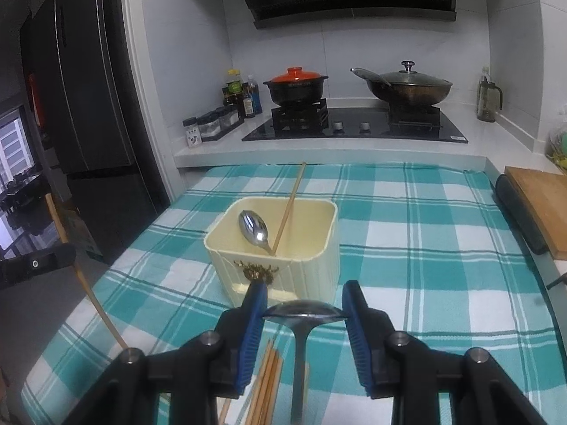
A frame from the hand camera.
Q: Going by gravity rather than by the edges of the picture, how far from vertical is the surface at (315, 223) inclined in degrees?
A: 8°.
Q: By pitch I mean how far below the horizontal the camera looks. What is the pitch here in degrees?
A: 33°.
